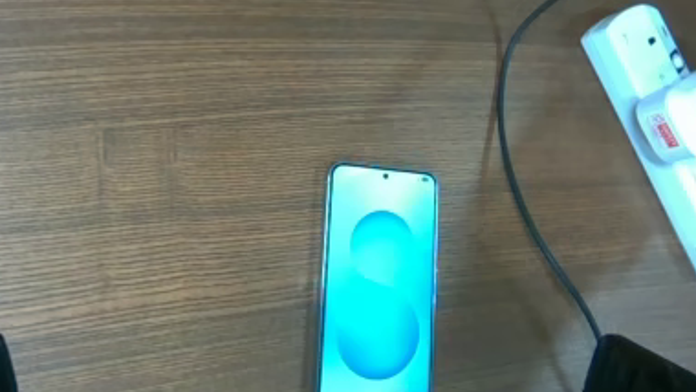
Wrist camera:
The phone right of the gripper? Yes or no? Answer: Yes
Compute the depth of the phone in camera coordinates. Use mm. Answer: 338 mm
